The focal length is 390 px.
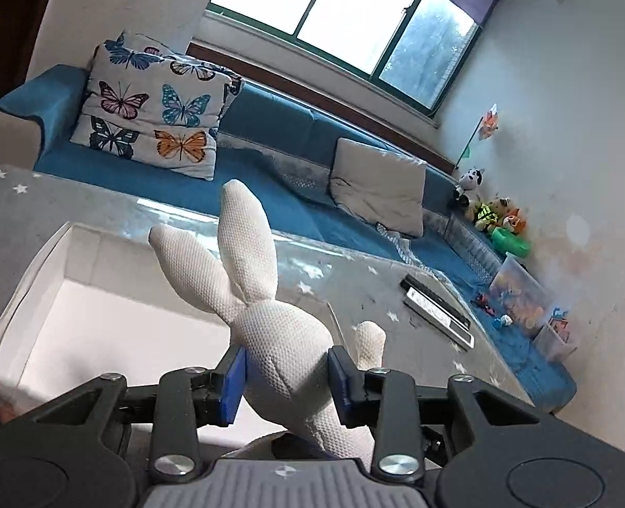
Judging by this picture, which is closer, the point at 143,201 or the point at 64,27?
the point at 143,201

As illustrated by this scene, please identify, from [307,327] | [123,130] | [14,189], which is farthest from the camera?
[123,130]

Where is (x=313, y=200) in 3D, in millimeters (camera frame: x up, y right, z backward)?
(260, 7, -1859)

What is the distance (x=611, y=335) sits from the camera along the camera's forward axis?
1547 millimetres

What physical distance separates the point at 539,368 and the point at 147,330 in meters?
1.774

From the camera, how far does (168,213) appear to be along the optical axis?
1.758 feet

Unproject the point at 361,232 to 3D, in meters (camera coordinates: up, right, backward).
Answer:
(0.105, 0.236, -1.829)

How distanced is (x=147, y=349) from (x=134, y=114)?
1.313 meters

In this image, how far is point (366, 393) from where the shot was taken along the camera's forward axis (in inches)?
4.16

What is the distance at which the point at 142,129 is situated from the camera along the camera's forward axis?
1.343 m

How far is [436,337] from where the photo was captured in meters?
0.619

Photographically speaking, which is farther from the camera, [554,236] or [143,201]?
[554,236]

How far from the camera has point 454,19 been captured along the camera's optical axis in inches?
102.68

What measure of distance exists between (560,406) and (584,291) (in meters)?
0.640

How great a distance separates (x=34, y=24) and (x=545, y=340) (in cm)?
298.4

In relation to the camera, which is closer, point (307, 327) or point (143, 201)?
point (307, 327)

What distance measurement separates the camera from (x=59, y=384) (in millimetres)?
240

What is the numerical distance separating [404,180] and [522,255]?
0.851 metres

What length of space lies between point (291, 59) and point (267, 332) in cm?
254.1

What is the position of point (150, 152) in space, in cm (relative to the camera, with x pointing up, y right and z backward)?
(39.6, -62.2, -136.0)

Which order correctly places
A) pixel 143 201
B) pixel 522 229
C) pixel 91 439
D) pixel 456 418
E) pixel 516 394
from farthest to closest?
pixel 522 229 > pixel 516 394 > pixel 143 201 > pixel 456 418 > pixel 91 439

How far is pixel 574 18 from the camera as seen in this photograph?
6.257 ft

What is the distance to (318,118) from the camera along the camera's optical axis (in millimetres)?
1934
